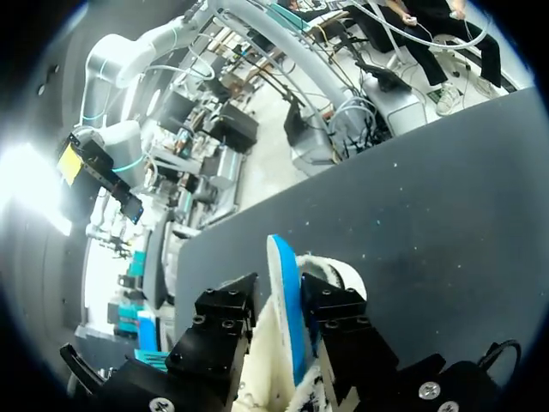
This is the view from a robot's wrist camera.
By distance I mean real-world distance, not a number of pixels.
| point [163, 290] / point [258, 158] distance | 154 centimeters. |
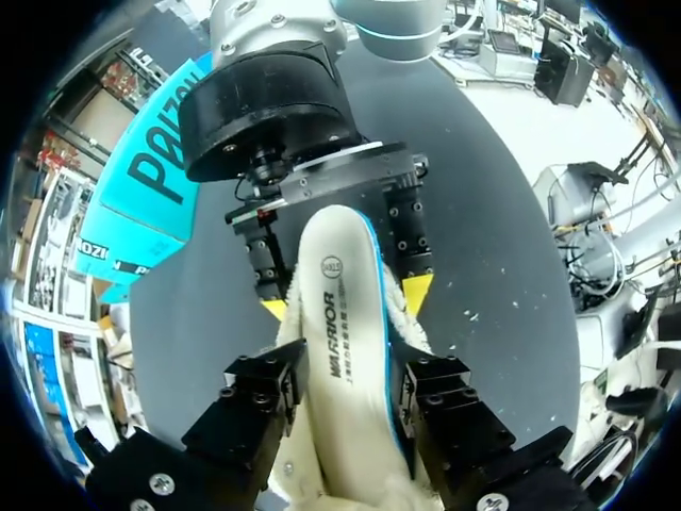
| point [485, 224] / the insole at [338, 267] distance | 13 centimeters. |
